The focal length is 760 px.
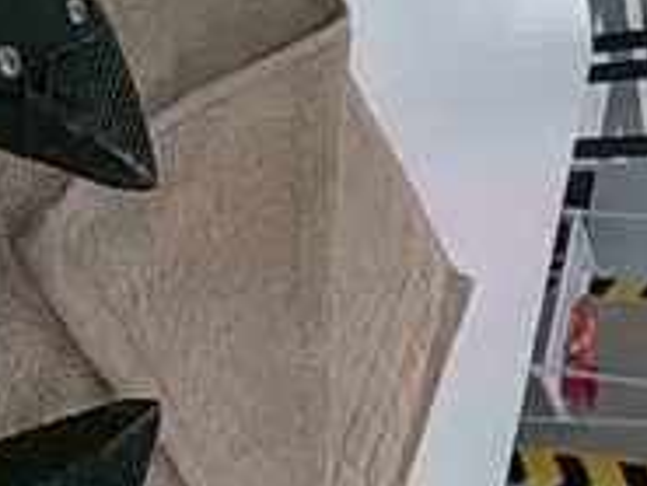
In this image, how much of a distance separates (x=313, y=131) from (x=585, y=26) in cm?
57.5

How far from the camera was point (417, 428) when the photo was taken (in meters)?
0.412

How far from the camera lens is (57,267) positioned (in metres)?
0.220

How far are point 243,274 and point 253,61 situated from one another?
3.10 inches

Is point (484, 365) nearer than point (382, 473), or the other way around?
point (382, 473)

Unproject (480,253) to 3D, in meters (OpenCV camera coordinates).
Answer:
(0.111, 0.008, 0.524)

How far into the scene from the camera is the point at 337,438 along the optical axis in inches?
13.74

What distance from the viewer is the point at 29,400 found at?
0.217 m

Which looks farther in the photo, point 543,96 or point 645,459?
point 645,459

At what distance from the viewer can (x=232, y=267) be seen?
284 mm

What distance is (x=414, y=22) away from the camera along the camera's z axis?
1.418 feet

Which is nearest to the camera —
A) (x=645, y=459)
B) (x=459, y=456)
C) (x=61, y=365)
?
(x=61, y=365)

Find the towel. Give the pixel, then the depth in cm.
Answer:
[236, 256], 28.6 cm

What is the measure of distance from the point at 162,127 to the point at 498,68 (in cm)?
36.3

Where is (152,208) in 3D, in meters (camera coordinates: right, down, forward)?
(-0.053, -0.011, 0.253)

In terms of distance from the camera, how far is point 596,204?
2.625 metres

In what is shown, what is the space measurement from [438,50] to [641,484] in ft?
6.168

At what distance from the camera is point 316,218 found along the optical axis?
1.058 feet
